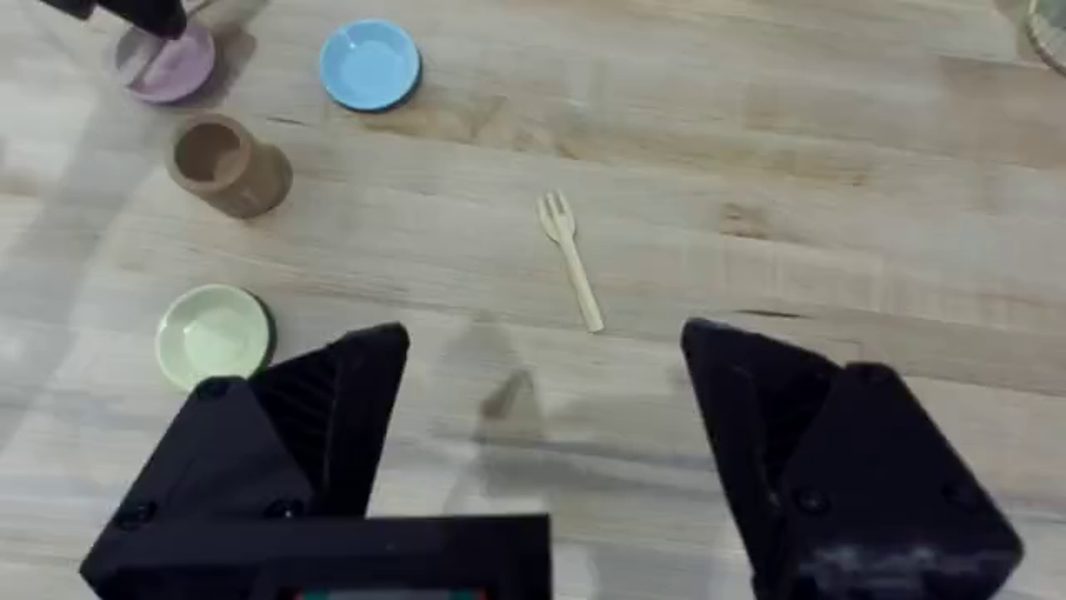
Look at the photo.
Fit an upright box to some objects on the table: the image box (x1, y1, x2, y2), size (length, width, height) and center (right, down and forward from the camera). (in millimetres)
1. brown wooden cup: [167, 113, 291, 218]; [65, 58, 57]; [-218, -93, 444] mm

